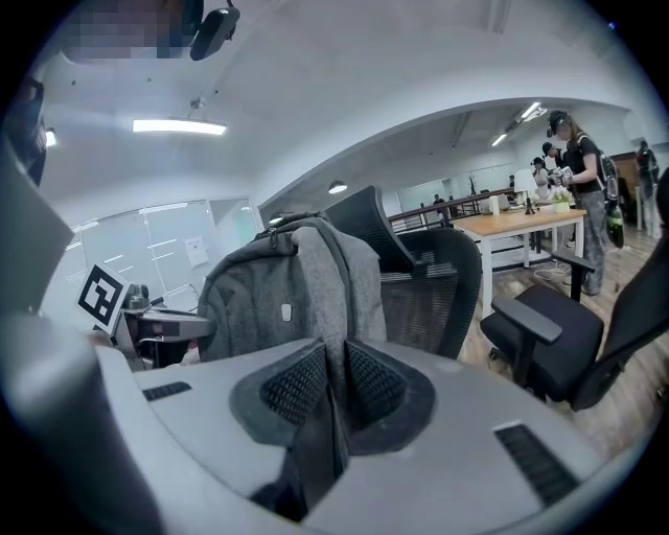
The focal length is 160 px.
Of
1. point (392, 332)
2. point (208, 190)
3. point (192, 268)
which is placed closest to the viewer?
point (392, 332)

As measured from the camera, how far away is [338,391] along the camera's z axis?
0.331 ft

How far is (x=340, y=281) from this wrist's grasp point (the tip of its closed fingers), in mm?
43

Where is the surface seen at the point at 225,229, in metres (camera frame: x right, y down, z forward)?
(-2.408, -0.729, 2.983)

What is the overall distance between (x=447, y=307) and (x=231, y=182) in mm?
4271

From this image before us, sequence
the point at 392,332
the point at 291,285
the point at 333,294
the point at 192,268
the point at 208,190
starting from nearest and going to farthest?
the point at 333,294
the point at 291,285
the point at 392,332
the point at 192,268
the point at 208,190

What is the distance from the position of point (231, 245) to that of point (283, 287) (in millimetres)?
3693

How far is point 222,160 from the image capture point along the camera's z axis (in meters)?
2.794

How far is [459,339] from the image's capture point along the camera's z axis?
0.203 m

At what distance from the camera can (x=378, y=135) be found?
6.400 feet

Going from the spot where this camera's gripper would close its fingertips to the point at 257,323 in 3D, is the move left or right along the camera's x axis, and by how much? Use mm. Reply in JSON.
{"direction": "left", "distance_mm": 108}

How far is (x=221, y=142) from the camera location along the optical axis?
2487 millimetres

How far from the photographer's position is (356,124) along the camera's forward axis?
2.003m

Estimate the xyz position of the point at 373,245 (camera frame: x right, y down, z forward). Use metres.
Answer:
(0.066, -0.032, 0.274)

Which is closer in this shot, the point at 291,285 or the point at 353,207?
the point at 291,285

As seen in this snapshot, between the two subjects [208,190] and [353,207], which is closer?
[353,207]

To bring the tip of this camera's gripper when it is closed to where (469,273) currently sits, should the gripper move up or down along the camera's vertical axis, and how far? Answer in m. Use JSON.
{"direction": "up", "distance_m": 0.037}

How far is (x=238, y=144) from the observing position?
2.813 metres

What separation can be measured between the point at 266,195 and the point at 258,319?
12.587ft

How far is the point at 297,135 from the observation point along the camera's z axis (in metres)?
2.534

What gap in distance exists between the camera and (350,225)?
31.6cm

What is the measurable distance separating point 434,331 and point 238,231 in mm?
3940

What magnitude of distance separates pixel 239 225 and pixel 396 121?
3.646 m

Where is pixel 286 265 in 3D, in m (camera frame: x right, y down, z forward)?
(-0.057, 0.003, 0.178)

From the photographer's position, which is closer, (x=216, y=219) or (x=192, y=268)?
(x=192, y=268)

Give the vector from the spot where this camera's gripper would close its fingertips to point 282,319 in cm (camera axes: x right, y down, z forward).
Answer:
(-6.4, 2.2, 9.1)

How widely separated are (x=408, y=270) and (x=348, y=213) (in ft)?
0.546
